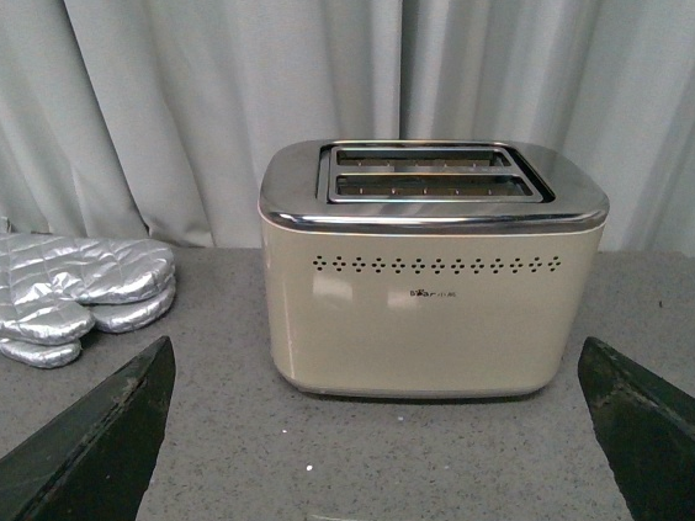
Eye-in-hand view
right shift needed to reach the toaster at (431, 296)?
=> Yes.
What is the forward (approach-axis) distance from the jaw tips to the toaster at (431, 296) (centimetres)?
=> 20.3 centimetres.
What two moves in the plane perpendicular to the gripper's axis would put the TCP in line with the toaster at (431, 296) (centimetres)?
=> Right by 6.5 centimetres and down by 13.7 centimetres.
